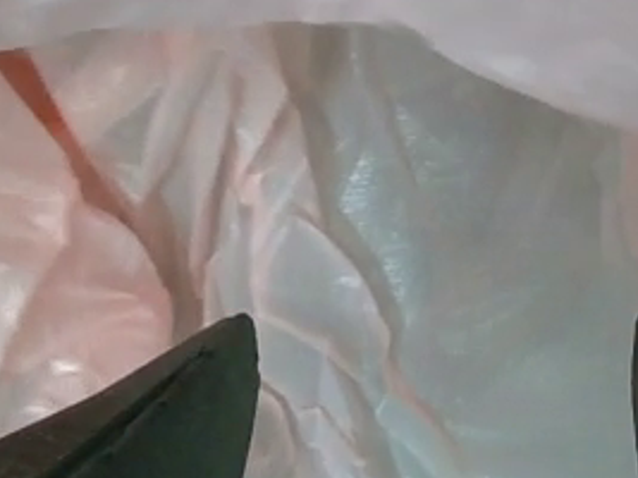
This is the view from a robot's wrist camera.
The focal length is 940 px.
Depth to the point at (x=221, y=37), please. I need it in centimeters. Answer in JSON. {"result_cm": 20.6}
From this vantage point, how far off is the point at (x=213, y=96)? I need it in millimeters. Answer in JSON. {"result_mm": 211}
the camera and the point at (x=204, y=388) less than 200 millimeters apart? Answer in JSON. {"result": true}
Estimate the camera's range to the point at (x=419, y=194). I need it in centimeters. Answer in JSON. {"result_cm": 21.5}
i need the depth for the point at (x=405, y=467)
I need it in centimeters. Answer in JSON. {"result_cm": 24.1}
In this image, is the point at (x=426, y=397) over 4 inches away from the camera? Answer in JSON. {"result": true}
